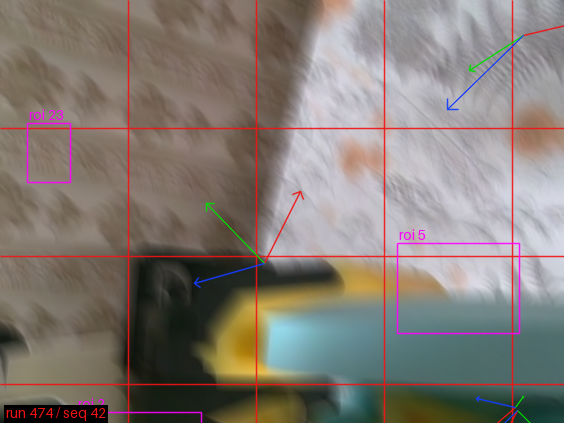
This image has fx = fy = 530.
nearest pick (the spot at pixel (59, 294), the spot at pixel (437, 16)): The spot at pixel (437, 16).
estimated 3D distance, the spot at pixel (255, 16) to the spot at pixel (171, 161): 0.226 metres.
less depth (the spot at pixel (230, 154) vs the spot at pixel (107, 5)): The spot at pixel (107, 5).
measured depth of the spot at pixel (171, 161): 0.709 metres.
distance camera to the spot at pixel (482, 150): 0.429 metres.
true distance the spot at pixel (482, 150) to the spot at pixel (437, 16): 0.153 metres.
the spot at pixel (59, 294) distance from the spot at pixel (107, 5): 0.351 metres.
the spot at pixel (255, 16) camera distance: 0.722 metres.
